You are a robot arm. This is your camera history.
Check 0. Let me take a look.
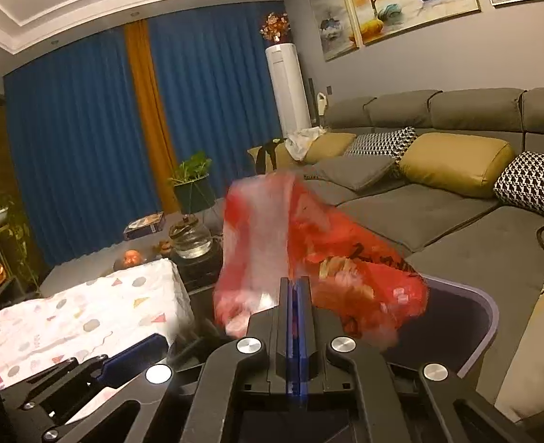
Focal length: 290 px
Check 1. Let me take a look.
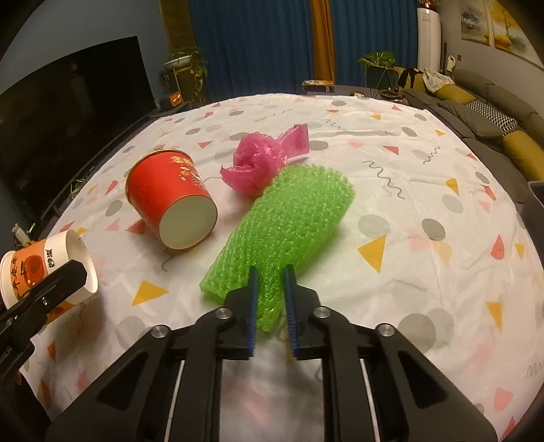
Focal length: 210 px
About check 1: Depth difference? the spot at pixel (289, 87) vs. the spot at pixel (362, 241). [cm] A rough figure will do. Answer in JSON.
{"value_cm": 245}
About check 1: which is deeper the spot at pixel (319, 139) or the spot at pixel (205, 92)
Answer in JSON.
{"value": "spot at pixel (205, 92)"}
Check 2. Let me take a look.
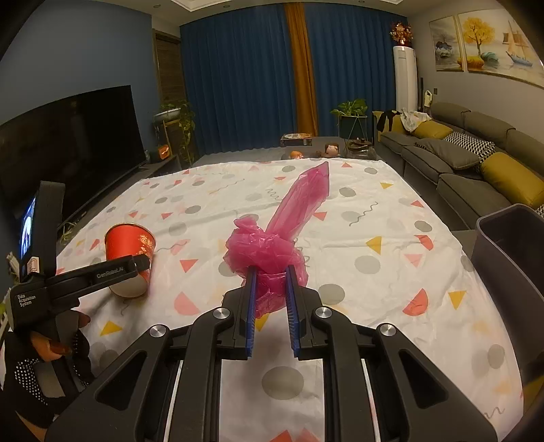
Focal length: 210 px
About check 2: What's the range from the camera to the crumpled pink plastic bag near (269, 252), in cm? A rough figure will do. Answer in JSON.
{"value_cm": 12}
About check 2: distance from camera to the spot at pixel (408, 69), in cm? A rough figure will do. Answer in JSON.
{"value_cm": 187}
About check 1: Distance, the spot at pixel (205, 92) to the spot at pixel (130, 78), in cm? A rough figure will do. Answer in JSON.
{"value_cm": 111}
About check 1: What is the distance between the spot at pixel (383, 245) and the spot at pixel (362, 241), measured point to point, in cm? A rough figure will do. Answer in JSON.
{"value_cm": 2}
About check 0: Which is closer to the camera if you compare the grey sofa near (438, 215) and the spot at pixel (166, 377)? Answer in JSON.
{"value": "spot at pixel (166, 377)"}
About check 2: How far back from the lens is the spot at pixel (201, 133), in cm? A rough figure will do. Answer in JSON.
{"value_cm": 306}
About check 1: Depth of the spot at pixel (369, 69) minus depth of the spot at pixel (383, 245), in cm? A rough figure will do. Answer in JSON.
{"value_cm": 73}
